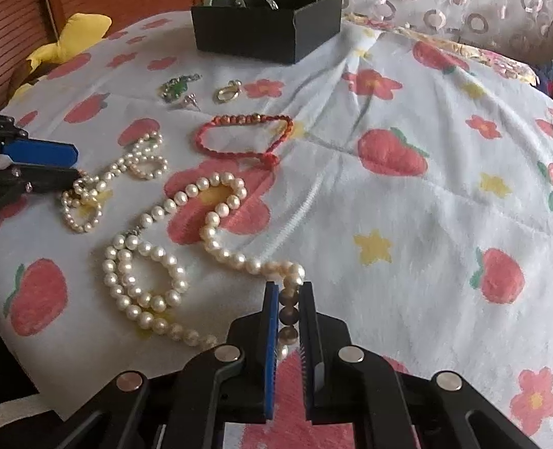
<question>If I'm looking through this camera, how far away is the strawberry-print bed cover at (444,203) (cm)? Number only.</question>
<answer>16.7</answer>
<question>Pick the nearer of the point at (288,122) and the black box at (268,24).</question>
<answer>point at (288,122)</answer>
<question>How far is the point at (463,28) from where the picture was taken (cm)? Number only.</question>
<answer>144.0</answer>
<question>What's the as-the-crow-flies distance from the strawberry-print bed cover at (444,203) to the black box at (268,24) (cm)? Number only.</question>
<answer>22.0</answer>
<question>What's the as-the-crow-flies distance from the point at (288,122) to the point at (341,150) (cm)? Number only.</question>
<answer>4.6</answer>
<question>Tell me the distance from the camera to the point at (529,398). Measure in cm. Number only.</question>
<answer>9.5</answer>
